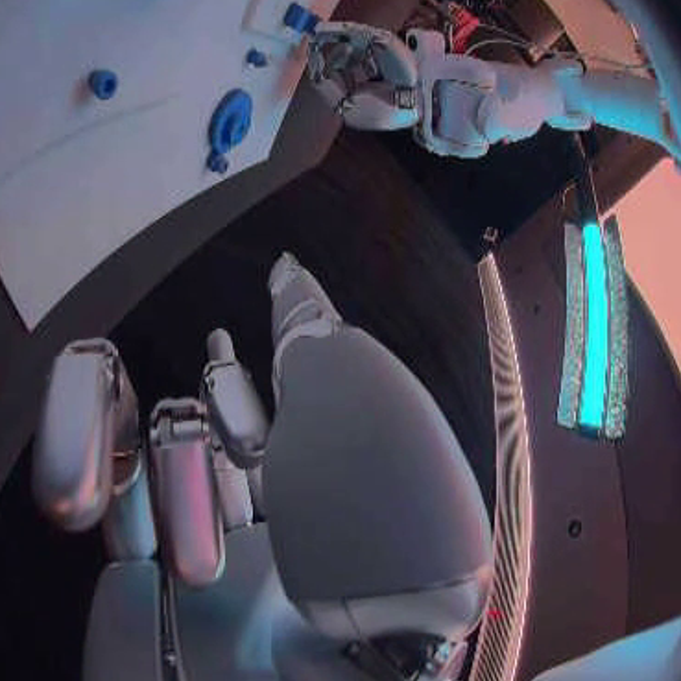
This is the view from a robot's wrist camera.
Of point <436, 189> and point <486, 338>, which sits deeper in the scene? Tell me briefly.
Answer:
That's point <436, 189>.
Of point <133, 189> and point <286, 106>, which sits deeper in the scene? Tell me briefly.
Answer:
That's point <286, 106>.
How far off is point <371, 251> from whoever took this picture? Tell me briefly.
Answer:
Roughly 1.34 m from the viewpoint.
